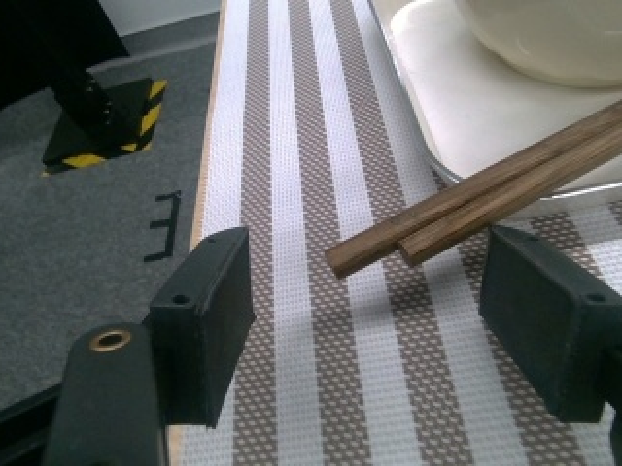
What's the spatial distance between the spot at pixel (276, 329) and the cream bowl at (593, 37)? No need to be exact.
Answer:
Around 121 mm.
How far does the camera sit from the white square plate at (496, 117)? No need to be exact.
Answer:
Its depth is about 145 mm.
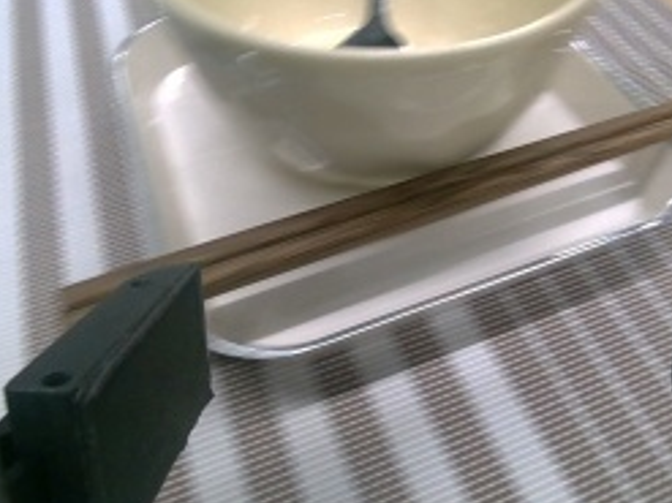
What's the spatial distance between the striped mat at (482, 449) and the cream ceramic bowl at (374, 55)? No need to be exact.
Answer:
Around 92 mm.
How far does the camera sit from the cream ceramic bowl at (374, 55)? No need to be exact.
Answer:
Its depth is about 117 mm.
